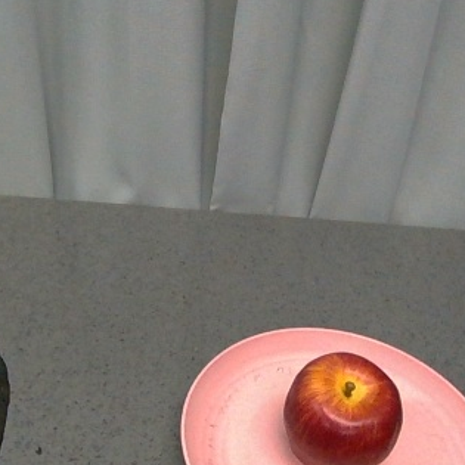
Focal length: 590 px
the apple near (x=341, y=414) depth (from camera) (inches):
15
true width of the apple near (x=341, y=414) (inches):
3
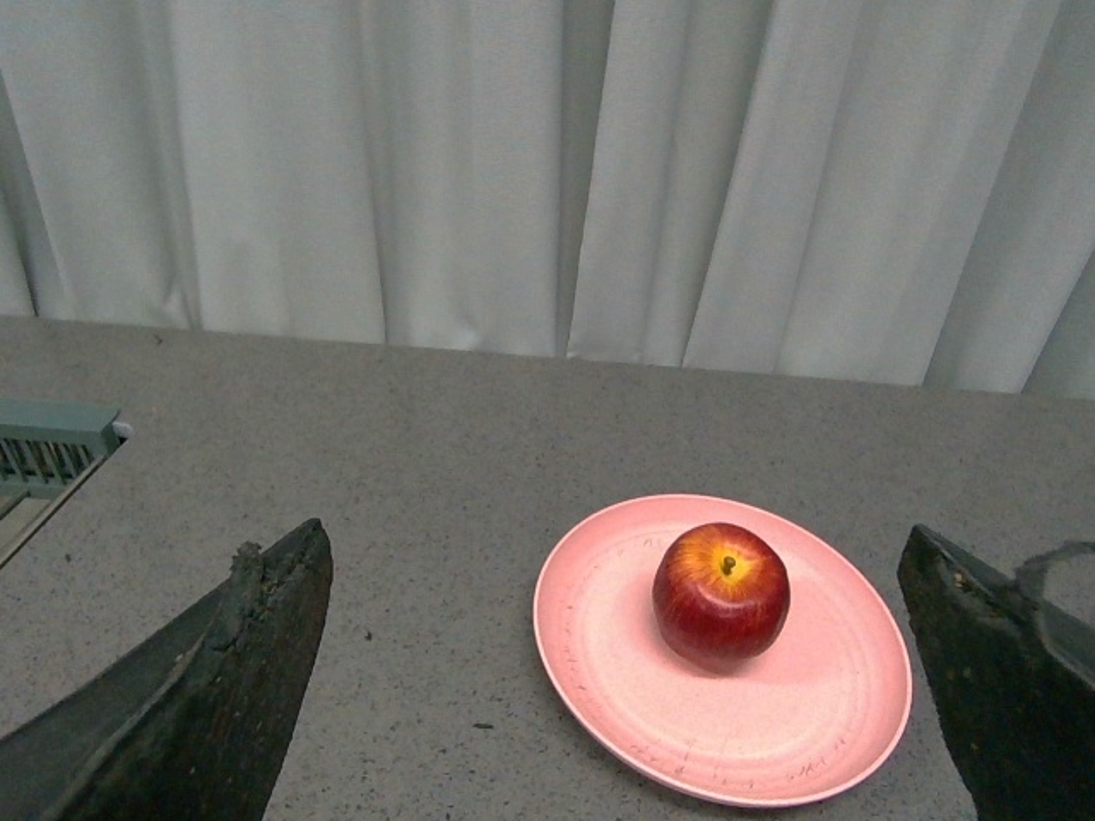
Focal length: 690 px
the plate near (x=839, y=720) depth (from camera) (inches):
15
